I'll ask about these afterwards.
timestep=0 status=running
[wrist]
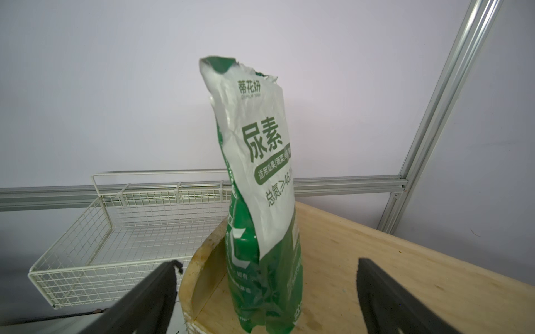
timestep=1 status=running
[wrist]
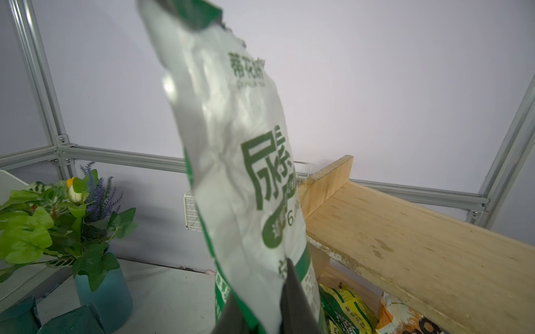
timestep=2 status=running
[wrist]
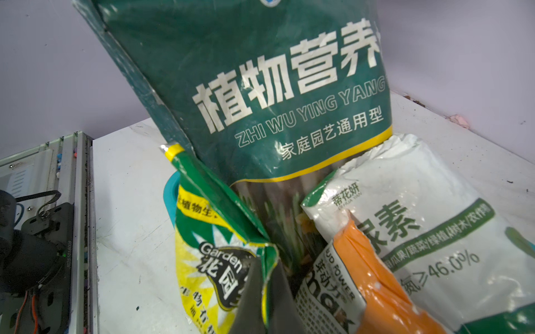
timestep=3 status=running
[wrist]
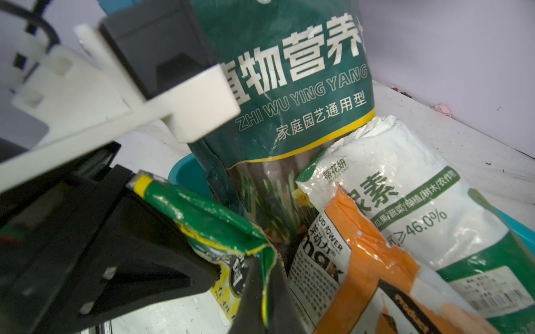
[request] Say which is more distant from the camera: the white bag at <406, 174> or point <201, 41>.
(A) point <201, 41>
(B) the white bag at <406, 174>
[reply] (B) the white bag at <406, 174>
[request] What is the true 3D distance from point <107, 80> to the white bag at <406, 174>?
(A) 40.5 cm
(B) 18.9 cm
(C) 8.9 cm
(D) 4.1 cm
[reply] (B) 18.9 cm
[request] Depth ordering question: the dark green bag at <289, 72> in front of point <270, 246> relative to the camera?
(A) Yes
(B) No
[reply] (B) No
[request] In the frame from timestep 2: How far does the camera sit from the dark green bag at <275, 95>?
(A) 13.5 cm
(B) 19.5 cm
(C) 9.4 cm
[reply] (A) 13.5 cm
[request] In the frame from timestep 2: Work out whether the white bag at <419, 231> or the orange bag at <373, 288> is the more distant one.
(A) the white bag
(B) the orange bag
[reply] (A) the white bag
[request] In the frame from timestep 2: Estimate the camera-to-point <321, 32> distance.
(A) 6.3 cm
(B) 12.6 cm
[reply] (B) 12.6 cm
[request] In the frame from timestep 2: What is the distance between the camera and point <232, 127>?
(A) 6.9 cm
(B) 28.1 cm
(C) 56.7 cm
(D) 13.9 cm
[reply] (D) 13.9 cm
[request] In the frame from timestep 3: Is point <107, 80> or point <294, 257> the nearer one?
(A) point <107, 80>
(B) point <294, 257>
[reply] (A) point <107, 80>
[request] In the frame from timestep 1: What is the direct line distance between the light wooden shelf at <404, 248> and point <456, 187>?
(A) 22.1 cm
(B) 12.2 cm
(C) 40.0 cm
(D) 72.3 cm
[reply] (C) 40.0 cm
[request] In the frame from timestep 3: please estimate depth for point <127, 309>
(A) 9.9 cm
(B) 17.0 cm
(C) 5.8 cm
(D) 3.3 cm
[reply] (A) 9.9 cm
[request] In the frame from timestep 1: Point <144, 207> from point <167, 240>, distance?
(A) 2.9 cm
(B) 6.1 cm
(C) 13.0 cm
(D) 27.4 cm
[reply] (C) 13.0 cm
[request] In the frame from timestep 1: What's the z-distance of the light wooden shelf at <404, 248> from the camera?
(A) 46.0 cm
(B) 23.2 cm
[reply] (B) 23.2 cm
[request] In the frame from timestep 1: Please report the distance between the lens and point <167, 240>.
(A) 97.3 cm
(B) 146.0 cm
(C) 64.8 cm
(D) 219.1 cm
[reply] (C) 64.8 cm
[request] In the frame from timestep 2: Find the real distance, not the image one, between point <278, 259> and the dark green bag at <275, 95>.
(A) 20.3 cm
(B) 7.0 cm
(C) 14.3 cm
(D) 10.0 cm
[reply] (D) 10.0 cm
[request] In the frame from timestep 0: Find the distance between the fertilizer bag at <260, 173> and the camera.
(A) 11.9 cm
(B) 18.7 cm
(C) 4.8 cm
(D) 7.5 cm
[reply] (A) 11.9 cm
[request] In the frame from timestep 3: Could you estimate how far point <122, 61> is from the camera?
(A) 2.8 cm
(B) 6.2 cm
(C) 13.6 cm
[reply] (B) 6.2 cm
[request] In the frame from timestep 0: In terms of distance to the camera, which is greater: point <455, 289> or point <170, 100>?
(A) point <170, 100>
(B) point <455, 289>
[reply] (A) point <170, 100>
